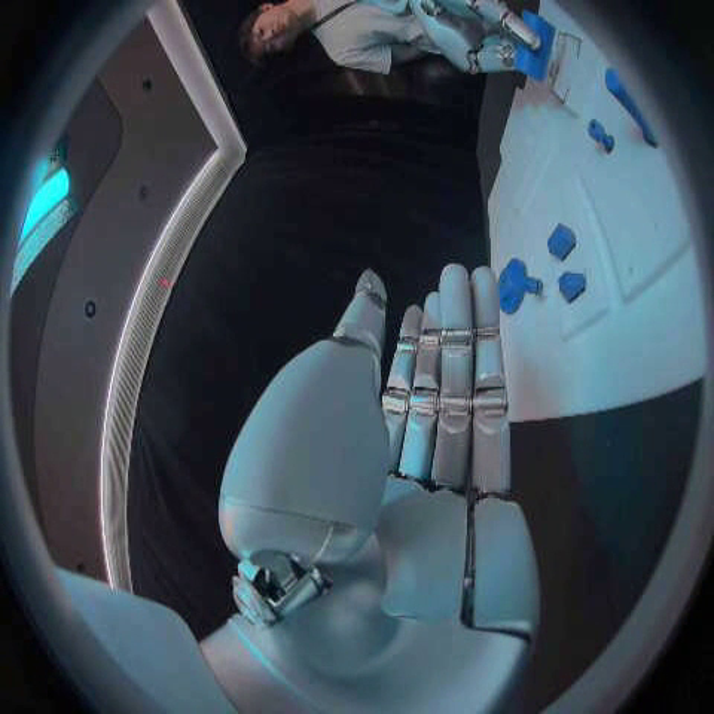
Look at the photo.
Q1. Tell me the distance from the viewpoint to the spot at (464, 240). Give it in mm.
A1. Looks like 626 mm.

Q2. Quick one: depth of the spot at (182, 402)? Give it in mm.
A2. Maybe 801 mm.

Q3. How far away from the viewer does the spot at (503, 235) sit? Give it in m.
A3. Looks like 0.269 m.

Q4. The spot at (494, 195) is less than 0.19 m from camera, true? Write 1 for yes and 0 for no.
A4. 0

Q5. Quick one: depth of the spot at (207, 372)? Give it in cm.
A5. It's 79.1 cm away.

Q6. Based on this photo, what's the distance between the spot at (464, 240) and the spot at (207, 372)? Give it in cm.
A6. It's about 118.2 cm.

